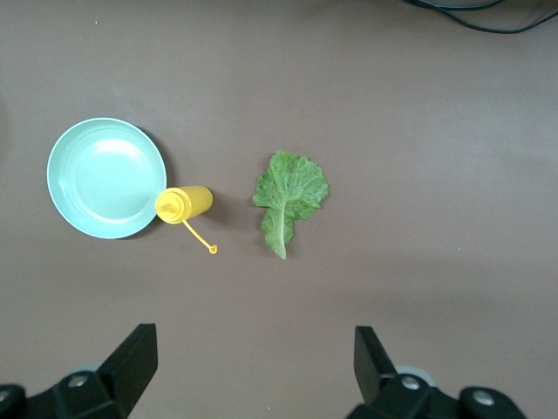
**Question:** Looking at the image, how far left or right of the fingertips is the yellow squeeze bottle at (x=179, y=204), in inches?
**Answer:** My estimate is 4.5 inches left.

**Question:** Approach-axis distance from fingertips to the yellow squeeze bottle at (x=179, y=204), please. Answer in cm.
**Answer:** 26.9 centimetres from the fingertips.

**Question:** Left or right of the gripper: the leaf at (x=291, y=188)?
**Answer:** That's right.

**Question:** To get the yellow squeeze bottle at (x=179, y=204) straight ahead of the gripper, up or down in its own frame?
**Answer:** You'd move up.

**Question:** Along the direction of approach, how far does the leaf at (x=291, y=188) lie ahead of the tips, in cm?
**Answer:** 39.7 centimetres or so.

